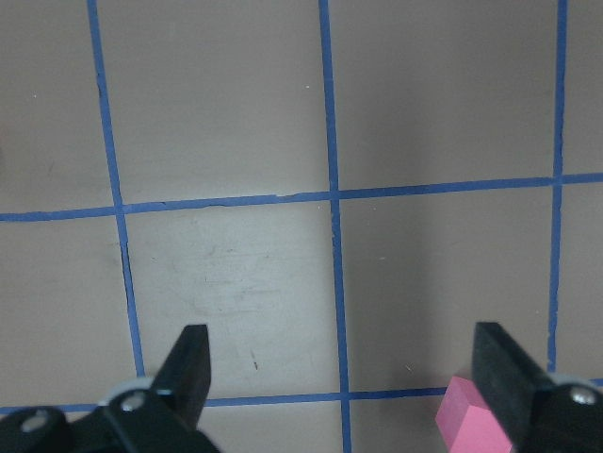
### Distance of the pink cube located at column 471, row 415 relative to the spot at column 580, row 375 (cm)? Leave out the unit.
16.3

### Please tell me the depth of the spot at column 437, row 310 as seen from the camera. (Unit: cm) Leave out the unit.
50.0

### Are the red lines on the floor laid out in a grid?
Yes, but the lines are blue.

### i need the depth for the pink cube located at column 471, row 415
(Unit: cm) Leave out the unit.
44.8

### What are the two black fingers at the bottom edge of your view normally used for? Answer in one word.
Gripping

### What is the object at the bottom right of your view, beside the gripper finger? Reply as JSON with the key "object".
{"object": "pink block"}

